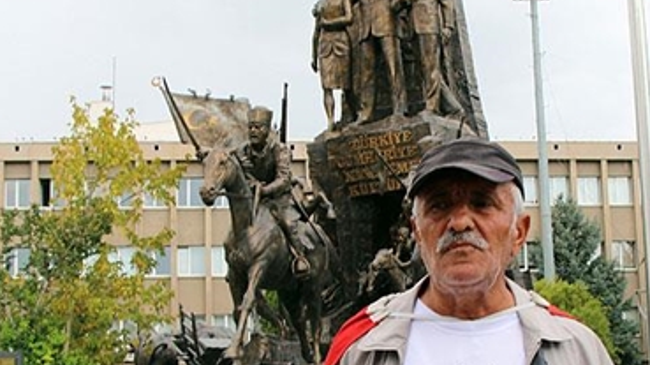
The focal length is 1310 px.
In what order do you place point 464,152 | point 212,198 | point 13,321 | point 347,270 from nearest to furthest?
point 464,152 → point 212,198 → point 347,270 → point 13,321

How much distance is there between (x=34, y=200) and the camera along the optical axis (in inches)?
2538

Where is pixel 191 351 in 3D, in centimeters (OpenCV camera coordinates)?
(-223, 283, 2196)

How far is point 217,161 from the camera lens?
14.2 meters

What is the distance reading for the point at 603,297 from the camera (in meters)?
53.8

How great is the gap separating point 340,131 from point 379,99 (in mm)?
693

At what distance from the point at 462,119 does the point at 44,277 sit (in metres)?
30.9

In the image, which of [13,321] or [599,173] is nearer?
[13,321]

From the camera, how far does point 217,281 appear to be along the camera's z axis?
63.7m

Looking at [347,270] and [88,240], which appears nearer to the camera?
[347,270]

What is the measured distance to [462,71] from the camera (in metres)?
17.6

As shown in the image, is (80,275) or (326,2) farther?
(80,275)

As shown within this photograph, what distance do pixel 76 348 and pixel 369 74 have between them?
27843 millimetres

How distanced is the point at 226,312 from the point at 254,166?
4962cm

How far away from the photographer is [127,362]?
60.7 metres

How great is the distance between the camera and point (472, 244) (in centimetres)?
275

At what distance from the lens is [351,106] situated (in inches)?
679

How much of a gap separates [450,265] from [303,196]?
1334 centimetres

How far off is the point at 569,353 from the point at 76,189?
42.1m

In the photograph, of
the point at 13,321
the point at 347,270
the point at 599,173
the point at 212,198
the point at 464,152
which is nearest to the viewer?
the point at 464,152

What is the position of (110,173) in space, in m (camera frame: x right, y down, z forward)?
(-7.70, -0.30, 47.69)

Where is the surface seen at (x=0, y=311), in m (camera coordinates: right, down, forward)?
(-11.39, 4.54, 46.75)

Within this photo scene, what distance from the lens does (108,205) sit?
43.3 m
